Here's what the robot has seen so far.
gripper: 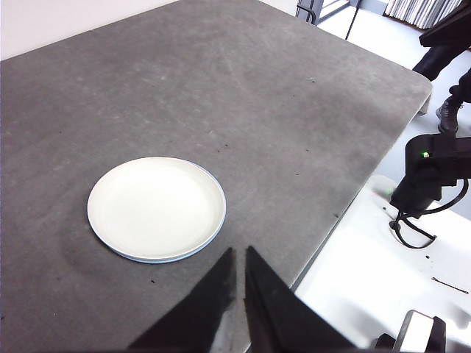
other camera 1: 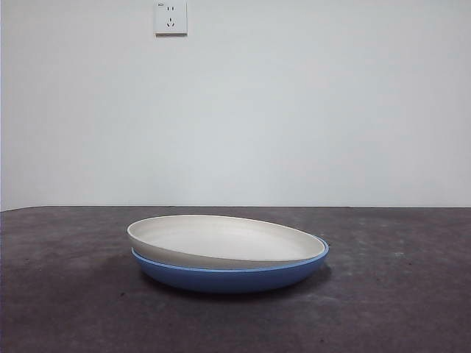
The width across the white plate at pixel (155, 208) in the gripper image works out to 21 cm.
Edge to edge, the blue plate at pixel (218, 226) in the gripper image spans 21 cm.
